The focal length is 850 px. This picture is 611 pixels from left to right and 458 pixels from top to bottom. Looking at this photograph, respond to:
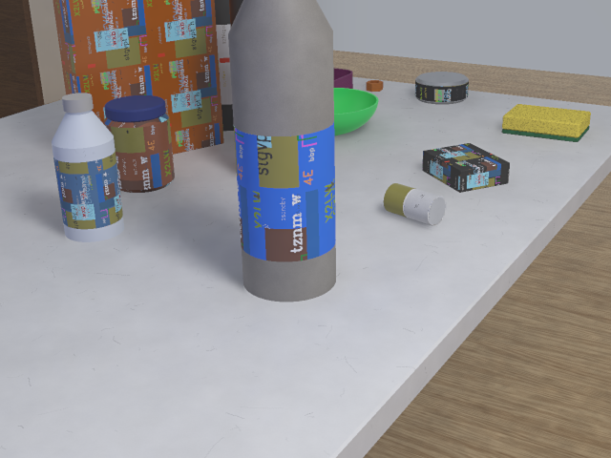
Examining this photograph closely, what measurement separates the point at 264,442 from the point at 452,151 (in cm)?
57.4

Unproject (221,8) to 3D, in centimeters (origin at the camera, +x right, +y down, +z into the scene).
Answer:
(-11.7, -30.9, 118.8)

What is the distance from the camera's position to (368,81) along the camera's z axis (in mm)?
1456

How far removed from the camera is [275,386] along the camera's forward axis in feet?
2.110

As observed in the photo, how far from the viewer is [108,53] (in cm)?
106.6

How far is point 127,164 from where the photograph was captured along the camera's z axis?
3.317ft

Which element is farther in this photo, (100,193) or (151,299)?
(100,193)

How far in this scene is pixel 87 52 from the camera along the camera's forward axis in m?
1.050

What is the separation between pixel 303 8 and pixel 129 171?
0.407 m

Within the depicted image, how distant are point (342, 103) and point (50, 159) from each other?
1.437ft

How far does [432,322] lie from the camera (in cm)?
72.6

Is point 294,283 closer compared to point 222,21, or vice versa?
point 294,283

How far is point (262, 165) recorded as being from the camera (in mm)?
719

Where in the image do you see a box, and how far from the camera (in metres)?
(466, 167), 1.002 metres

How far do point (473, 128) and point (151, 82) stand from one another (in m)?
0.464

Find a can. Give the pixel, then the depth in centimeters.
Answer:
(441, 88), 134.5 centimeters

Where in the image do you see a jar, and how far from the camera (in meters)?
[141, 142], 1.001 meters

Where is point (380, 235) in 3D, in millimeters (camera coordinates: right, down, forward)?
(79, 7, 897)

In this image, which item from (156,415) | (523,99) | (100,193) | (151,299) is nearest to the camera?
(156,415)

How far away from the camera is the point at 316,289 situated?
2.526 feet

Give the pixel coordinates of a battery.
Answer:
(414, 203)
